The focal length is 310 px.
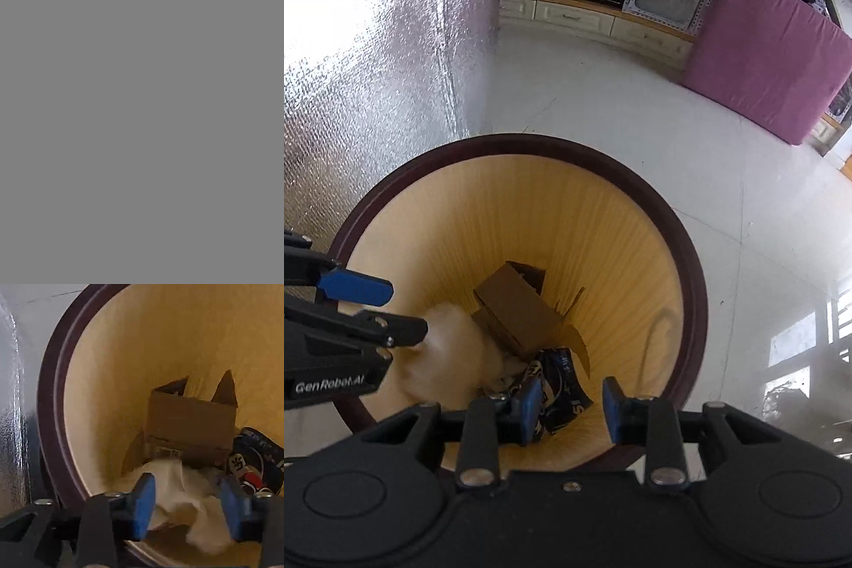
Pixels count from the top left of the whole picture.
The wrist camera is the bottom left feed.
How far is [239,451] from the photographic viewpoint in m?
0.315

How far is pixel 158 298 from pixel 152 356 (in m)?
0.054

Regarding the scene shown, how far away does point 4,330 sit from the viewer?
1.060 feet

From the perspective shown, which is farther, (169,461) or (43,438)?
(169,461)

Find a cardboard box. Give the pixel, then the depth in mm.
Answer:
(188,425), 306 mm

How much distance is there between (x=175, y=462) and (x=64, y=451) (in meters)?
0.166

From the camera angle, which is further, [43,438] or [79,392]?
[79,392]

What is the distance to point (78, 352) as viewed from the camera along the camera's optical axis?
0.188 m

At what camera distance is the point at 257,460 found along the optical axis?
315mm

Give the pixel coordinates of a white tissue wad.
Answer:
(184, 488)

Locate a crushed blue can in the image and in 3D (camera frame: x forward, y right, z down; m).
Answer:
[258, 459], at (0.317, 0.123, 0.037)

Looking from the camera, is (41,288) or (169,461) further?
(41,288)

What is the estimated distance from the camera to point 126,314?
217 mm

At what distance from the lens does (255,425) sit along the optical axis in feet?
1.102

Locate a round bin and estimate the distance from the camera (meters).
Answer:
(273, 320), 0.246 meters

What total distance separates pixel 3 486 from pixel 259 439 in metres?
0.256

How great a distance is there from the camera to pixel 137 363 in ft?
0.838

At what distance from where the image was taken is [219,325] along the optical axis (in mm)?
263

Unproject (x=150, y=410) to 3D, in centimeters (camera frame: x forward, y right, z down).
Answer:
(30.6, 0.8, -1.5)

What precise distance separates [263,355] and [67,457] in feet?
0.699

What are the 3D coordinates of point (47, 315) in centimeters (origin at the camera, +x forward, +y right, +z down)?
(83.5, -28.0, -31.0)
